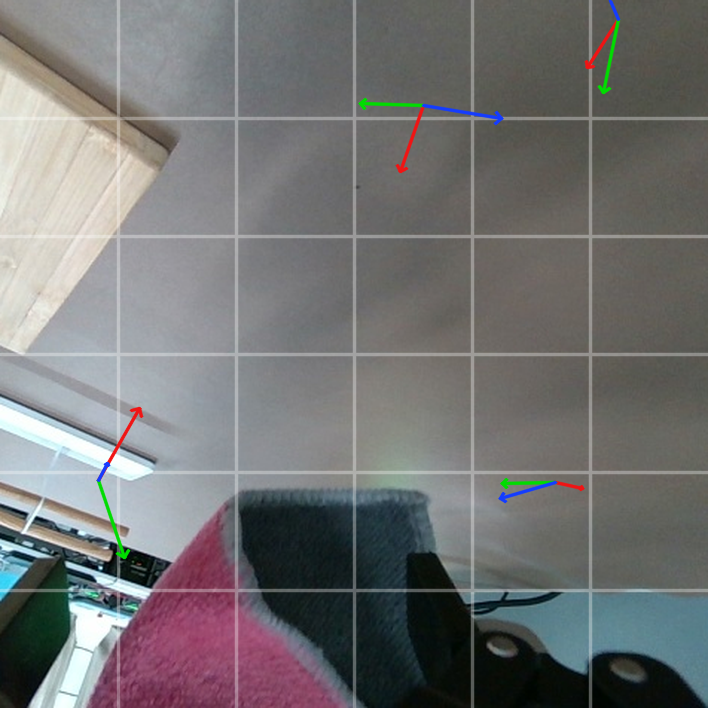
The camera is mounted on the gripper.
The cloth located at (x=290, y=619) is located 6.9 cm from the end effector's fingertips.
